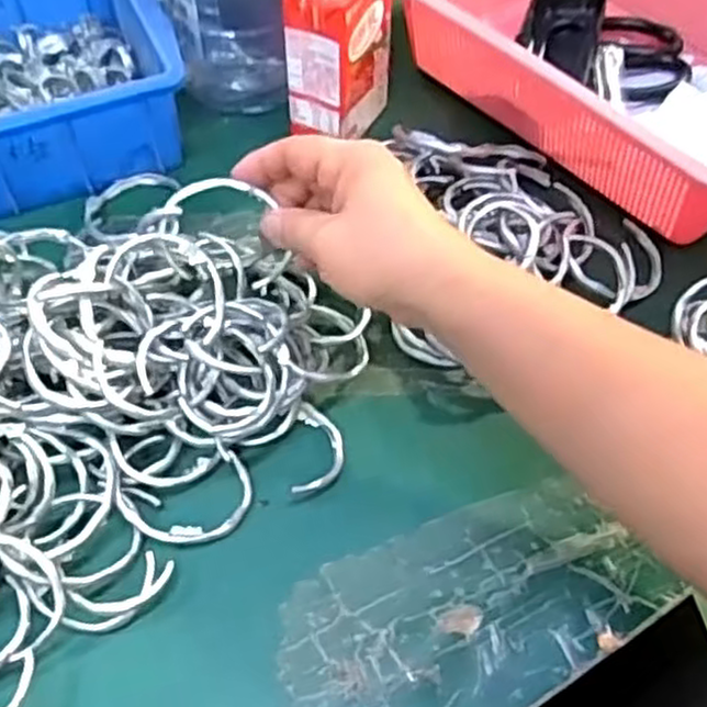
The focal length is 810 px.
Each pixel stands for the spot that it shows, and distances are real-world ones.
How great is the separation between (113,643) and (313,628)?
3.61 inches

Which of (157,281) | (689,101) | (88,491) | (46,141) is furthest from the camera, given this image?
(689,101)

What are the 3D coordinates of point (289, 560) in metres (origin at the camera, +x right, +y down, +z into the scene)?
(-0.031, 0.101, 0.385)

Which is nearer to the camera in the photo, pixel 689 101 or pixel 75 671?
pixel 75 671

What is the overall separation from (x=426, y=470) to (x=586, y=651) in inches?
4.53

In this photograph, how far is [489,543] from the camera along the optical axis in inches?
15.41

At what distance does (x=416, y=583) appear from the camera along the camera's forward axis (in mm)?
379

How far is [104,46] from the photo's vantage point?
1.916 feet

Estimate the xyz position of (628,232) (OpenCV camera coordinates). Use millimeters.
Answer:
(167, -72, 499)

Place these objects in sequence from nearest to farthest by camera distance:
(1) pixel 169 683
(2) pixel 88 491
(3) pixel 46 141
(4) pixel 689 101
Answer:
(1) pixel 169 683, (2) pixel 88 491, (3) pixel 46 141, (4) pixel 689 101

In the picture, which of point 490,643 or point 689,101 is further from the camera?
point 689,101

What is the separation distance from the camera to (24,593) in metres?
0.360

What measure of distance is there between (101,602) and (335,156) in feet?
0.754

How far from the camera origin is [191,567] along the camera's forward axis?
379mm

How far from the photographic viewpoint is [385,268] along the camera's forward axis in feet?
1.189

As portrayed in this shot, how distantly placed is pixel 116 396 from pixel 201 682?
0.135 metres

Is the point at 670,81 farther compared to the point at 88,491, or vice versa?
the point at 670,81

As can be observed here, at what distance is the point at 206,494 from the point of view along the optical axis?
40.2 centimetres

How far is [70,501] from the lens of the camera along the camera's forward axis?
37.8 cm

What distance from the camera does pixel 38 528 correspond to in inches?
14.72

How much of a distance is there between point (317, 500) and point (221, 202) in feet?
0.699

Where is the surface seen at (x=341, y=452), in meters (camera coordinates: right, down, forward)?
(-0.006, 0.052, 0.415)

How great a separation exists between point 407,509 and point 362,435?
0.047 metres
